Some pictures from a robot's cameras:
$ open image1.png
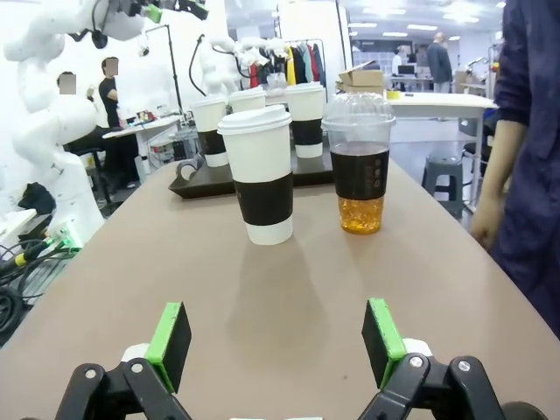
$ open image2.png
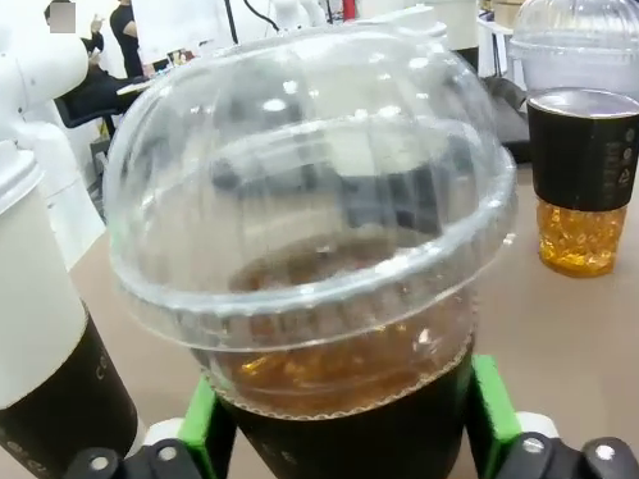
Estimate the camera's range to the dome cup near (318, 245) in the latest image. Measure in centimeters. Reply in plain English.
7.6 cm from the camera.
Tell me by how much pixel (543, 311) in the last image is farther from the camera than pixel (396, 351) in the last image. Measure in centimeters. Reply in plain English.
Estimated 16.5 cm.
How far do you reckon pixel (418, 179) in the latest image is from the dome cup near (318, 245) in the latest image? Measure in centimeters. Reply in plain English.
Just about 2.0 cm.
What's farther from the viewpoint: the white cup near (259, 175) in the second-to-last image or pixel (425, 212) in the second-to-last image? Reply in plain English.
Probably pixel (425, 212) in the second-to-last image.
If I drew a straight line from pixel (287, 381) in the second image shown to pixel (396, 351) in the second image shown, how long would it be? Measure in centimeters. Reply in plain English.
They're about 2.2 cm apart.
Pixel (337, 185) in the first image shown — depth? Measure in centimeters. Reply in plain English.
Looks like 39.7 cm.
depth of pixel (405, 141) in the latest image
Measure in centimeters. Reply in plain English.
That's 7.7 cm.
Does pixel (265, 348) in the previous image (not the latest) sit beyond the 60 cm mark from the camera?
no
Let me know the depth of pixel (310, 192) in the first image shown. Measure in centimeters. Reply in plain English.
About 55.9 cm.
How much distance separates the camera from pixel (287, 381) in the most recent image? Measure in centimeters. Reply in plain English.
Estimated at 8.6 cm.
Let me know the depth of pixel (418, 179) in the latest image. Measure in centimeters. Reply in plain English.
Roughly 7.6 cm from the viewpoint.
